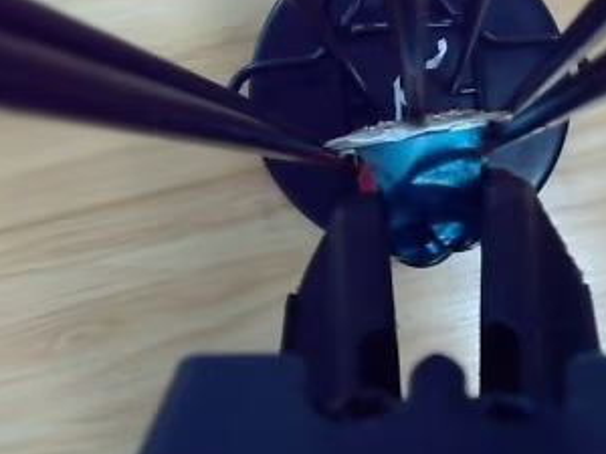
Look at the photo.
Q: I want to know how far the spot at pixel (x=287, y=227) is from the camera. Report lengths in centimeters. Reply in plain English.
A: 22.1 centimetres from the camera.
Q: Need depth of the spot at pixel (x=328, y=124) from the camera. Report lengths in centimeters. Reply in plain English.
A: 20.9 centimetres or so.
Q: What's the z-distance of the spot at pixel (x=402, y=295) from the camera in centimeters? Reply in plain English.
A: Looks like 21.5 centimetres.
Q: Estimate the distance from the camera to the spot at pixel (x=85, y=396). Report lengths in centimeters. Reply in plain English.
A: It's about 23.8 centimetres away.
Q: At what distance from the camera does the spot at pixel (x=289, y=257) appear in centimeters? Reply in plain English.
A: Its depth is about 22.1 centimetres.
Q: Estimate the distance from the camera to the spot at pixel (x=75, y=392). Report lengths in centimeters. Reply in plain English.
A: 23.9 centimetres or so.
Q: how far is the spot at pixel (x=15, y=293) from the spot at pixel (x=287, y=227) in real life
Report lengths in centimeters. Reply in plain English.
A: 10.0 centimetres or so.
